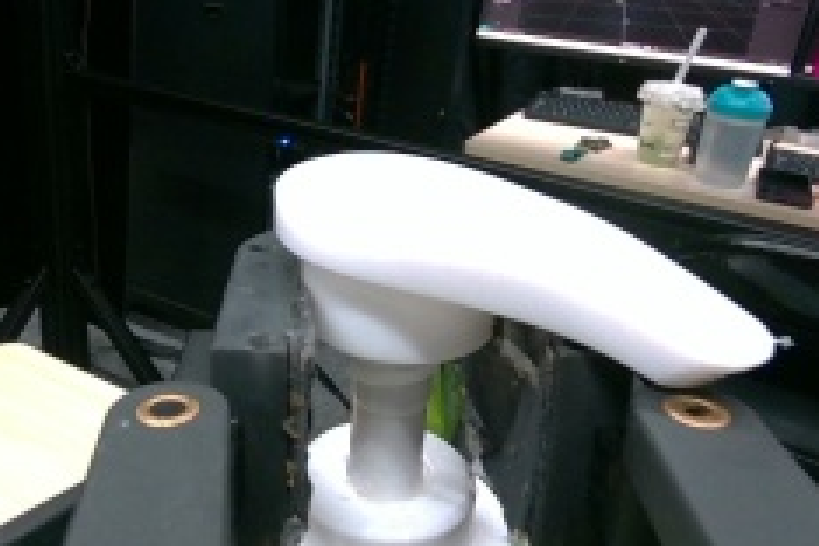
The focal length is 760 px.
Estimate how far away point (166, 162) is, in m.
1.850
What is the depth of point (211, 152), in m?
1.805
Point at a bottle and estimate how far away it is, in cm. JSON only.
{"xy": [740, 110], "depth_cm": 113.8}
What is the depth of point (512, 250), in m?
0.077
